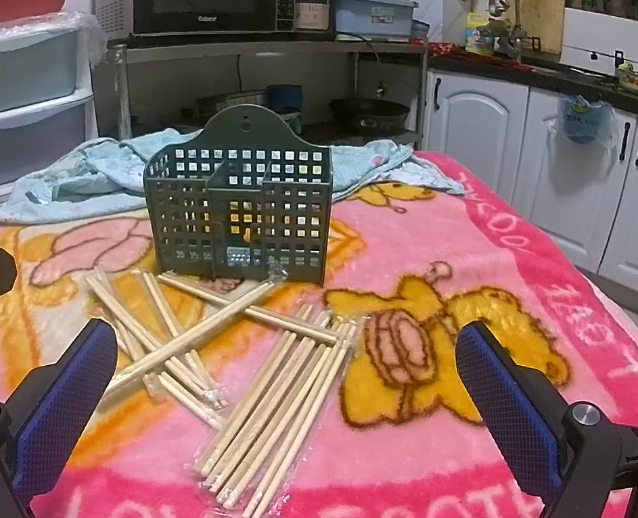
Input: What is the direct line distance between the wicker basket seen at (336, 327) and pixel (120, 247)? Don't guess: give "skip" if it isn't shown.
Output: skip
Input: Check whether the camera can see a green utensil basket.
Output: Yep
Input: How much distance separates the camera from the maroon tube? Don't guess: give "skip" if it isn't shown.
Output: skip
